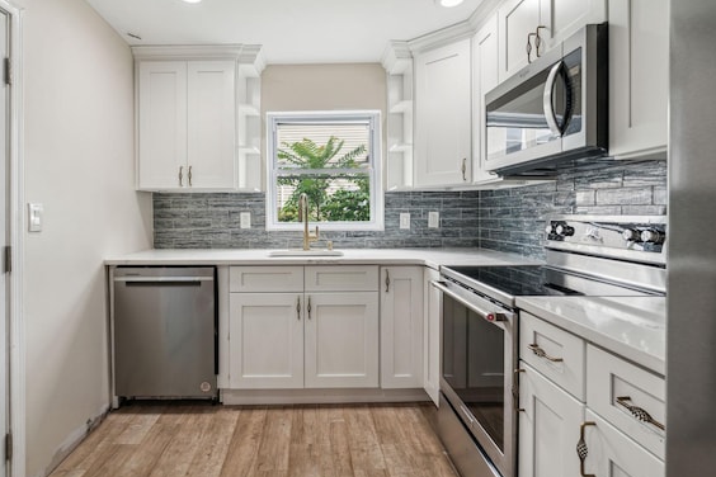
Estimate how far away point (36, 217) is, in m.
1.692
